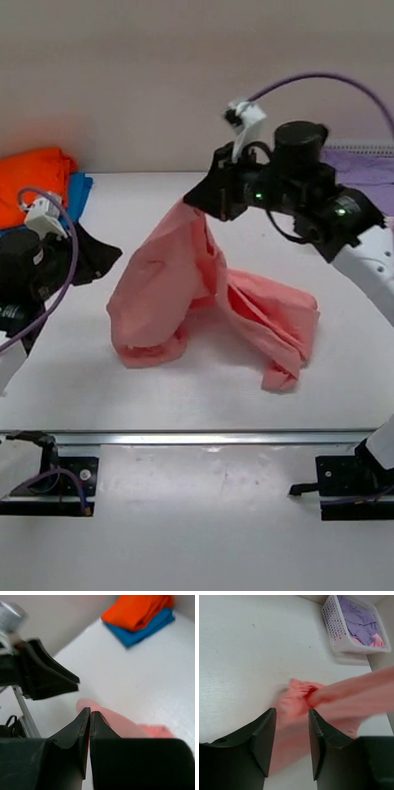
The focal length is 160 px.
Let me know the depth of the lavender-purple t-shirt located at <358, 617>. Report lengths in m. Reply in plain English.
0.742 m.

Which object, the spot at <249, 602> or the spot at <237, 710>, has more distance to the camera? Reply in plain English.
I'd go with the spot at <249, 602>.

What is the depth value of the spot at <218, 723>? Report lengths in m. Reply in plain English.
Roughly 0.325 m.

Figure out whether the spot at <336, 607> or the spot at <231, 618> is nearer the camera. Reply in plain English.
The spot at <231, 618> is nearer the lens.

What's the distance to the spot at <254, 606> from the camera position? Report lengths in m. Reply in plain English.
Roughly 0.469 m from the viewpoint.

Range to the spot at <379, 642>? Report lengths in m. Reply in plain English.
Roughly 0.740 m from the viewpoint.

